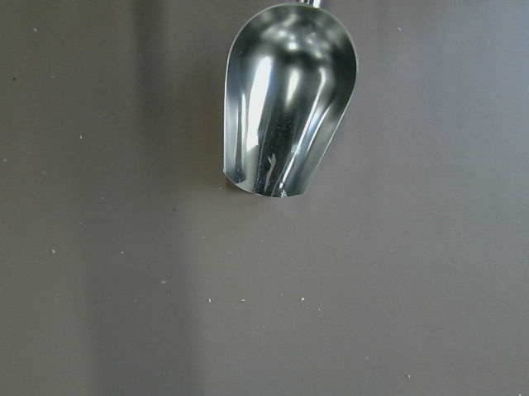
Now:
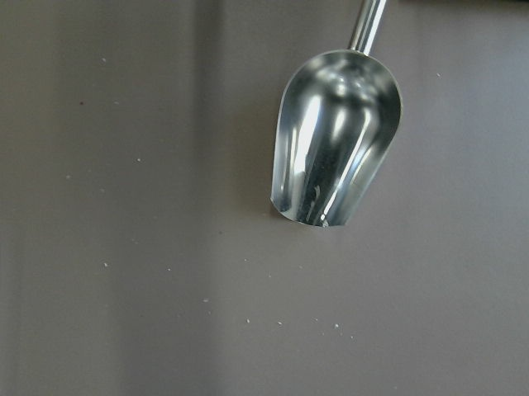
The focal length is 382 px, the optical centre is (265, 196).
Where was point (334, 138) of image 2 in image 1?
[288, 101]
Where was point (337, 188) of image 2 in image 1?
[294, 155]
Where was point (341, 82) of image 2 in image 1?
[292, 40]
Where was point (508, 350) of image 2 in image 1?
[481, 314]
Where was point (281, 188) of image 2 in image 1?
[234, 158]
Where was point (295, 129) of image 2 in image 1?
[244, 94]
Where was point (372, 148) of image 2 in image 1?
[329, 110]
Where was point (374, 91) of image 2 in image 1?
[327, 47]
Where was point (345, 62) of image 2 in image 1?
[295, 17]
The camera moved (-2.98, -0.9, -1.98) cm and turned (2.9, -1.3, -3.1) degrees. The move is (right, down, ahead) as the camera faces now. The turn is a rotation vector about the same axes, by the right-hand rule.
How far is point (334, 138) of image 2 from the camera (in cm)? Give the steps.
Same point in image 1: (288, 101)
Lens distortion: small
With the camera's turn undone = (288, 101) rotated by (-2.9, 1.3, 3.1) degrees = (301, 123)
Parallax in x = 301 − 334 = -33 px
Pixels from centre = 301 − 265 = 36 px
Depth = (focal length × move right − pixels from centre × move ahead) ÷ parallax = (382 × (-2.98) − 36 × (-1.98)) ÷ (-33) = (-1138.36 − (-71.28)) ÷ (-33) = -1067.08 ÷ (-33) = 32.3 cm
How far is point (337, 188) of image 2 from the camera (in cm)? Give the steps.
Same point in image 1: (294, 155)
Lens distortion: small
With the camera's turn undone = (294, 155) rotated by (-2.9, 1.3, 3.1) degrees = (304, 176)
Parallax in x = 304 − 337 = -33 px
Pixels from centre = 304 − 265 = 39 px
Depth = (focal length × move right − pixels from centre × move ahead) ÷ parallax = (382 × (-2.98) − 39 × (-1.98)) ÷ (-33) = (-1138.36 − (-77.22)) ÷ (-33) = -1061.14 ÷ (-33) = 32.2 cm
